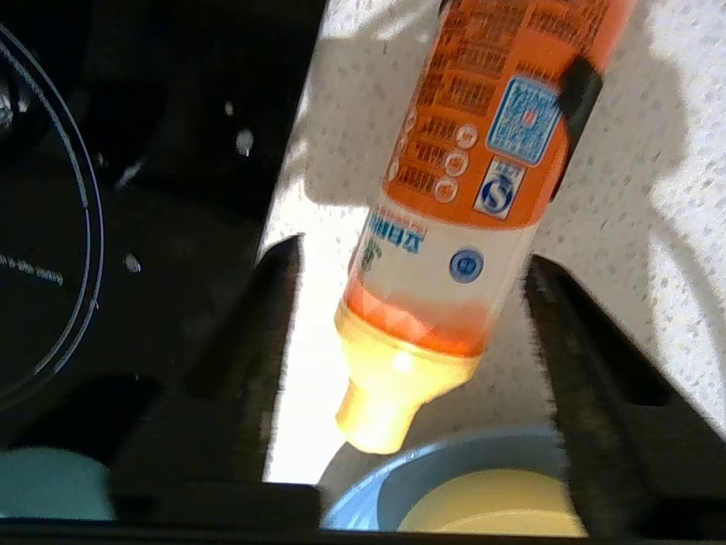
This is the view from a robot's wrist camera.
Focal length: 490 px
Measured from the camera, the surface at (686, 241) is 179 mm away.
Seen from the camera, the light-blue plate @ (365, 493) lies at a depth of 200 mm.
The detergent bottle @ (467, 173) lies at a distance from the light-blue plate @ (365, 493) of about 138 mm.
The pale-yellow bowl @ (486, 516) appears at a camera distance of 172 mm.
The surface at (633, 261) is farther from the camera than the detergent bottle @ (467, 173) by 51 mm.
